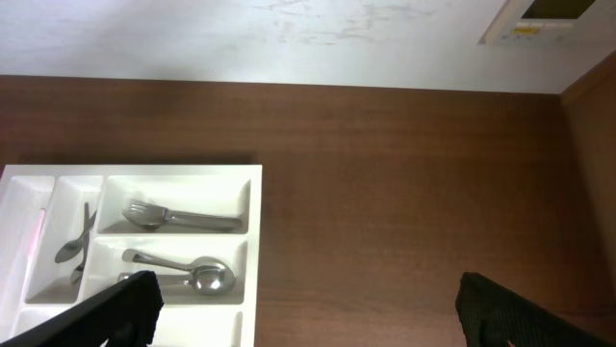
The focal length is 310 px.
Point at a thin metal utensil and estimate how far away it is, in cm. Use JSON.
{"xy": [150, 216], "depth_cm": 53.2}
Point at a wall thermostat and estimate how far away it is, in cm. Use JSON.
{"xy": [533, 22], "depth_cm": 46.5}
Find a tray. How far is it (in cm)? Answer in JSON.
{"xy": [45, 191], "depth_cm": 55.2}
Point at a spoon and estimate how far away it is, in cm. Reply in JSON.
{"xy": [210, 278], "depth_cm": 49.8}
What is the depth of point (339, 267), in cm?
51.6
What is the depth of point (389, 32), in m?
0.512
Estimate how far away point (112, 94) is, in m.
0.634
